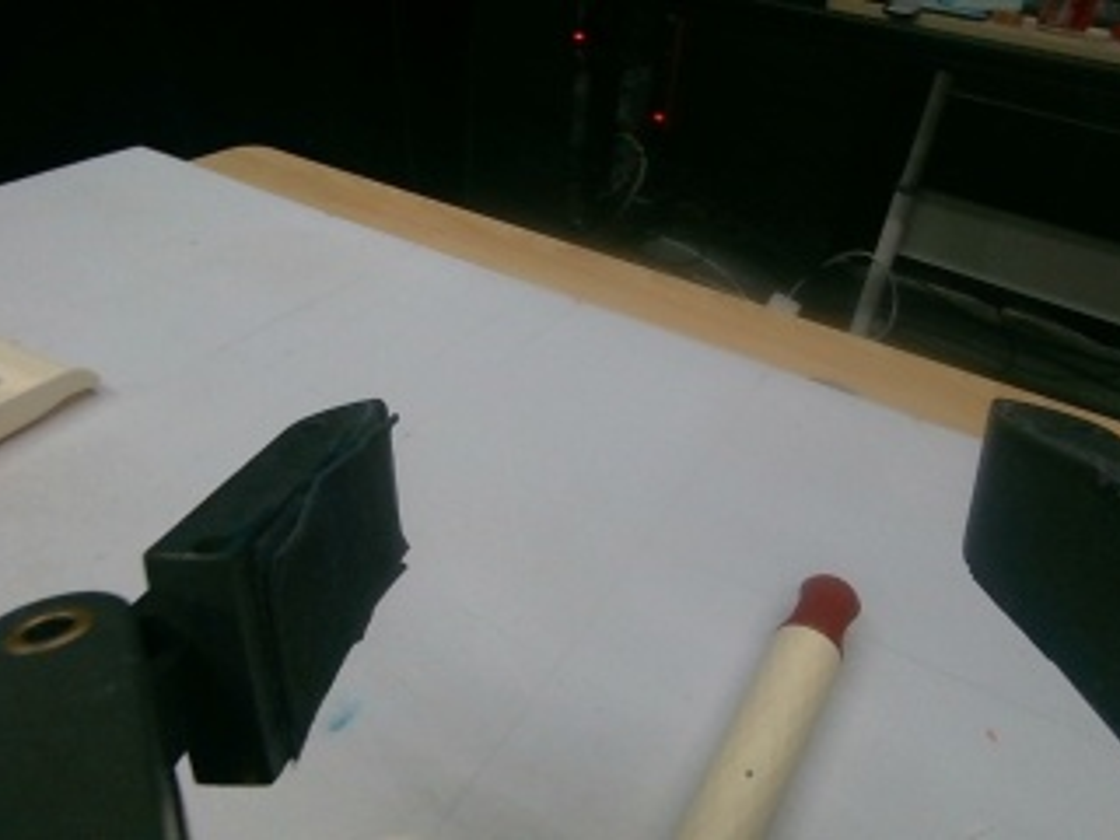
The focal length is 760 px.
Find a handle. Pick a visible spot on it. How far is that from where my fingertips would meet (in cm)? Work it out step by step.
Where the fingertips would meet: pixel (681, 464), depth ≈ 11.2 cm
Handle: pixel (757, 726), depth ≈ 22.0 cm
Ahead = object depth − fingertip depth = 22.0 − 11.2 = 10.8 cm
Right of the fingertips ≈ 3.1 cm
Down from the fingertips ≈ 8.2 cm
Distance = √(ahead² + right² + down²) = √(10.8² + 3.1² + 8.2²) = 13.9 cm
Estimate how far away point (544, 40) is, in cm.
140.2
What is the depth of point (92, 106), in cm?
109.2
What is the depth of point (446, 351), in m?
0.399
